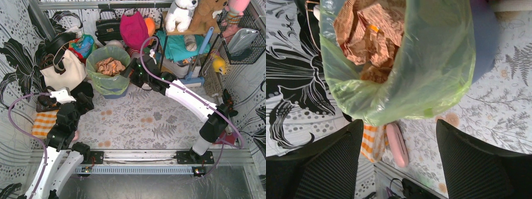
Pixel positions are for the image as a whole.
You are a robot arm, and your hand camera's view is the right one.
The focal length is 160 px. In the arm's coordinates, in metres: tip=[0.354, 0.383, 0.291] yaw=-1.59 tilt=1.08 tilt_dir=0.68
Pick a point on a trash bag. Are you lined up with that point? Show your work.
Trash bag: at (432, 70)
Spot straight below the gripper: (506, 98)
Error right in the picture ≈ 0.006 m, ignoring height (the point only appears left of the landing spot because of the viewpoint)
Error up in the picture ≈ 0.047 m
Picture right, in the arm's axes = (cos(yaw), sin(yaw)) = (cos(-1.59), sin(-1.59)) = (-0.019, -1.000)
Picture up, in the arm's axes = (-sin(yaw), cos(yaw)) = (1.000, -0.019)
Move = error right × picture right + error up × picture up = 0.006 × (-0.019, -1.000) + 0.047 × (1.000, -0.019) = (0.047, -0.007) m
New position = tip + move = (0.354, 0.383) + (0.047, -0.007) = (0.401, 0.376) m
Distance to move = √(0.047² + (-0.007)²) = 0.048 m
Lined up (within 0.02 m)? 0.048 ≥ 0.02, so no
